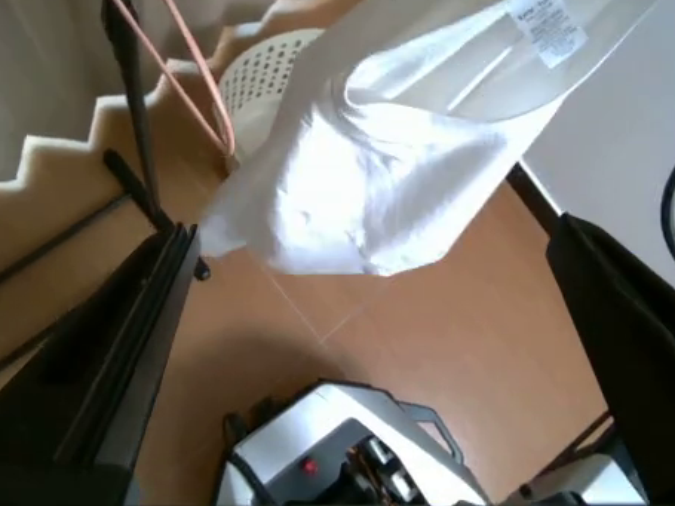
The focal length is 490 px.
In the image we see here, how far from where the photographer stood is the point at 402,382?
1.34 meters

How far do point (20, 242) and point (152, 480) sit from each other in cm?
63.6

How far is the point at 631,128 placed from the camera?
1.19 meters

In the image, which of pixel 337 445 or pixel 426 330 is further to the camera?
pixel 426 330

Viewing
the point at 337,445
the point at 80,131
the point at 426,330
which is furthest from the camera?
the point at 426,330

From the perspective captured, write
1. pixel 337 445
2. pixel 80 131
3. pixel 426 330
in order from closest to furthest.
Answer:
pixel 337 445 → pixel 80 131 → pixel 426 330

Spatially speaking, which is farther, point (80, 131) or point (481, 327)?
point (481, 327)

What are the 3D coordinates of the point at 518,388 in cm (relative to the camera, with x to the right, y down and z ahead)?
(54.1, 40.4, 144.5)

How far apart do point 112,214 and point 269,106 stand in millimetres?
505

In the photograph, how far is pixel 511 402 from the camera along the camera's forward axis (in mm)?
1428

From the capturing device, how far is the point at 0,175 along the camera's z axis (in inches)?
42.72

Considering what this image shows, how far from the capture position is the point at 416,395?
1.34 m

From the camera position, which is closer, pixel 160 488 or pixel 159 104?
pixel 160 488

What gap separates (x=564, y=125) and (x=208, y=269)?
103.7 cm

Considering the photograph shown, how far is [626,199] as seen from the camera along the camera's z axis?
4.312 feet

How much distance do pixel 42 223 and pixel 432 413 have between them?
3.556 feet

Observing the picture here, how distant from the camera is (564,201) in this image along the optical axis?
148.9cm

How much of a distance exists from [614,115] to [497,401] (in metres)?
0.84

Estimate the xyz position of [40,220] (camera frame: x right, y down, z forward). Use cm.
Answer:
(-71.2, -7.9, 115.3)

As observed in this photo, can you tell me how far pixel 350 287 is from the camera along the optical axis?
53.51 inches

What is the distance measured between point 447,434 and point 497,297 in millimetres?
445

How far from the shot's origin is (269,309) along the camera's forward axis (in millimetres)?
1280

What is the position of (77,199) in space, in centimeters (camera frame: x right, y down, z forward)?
(-64.1, -13.2, 118.9)
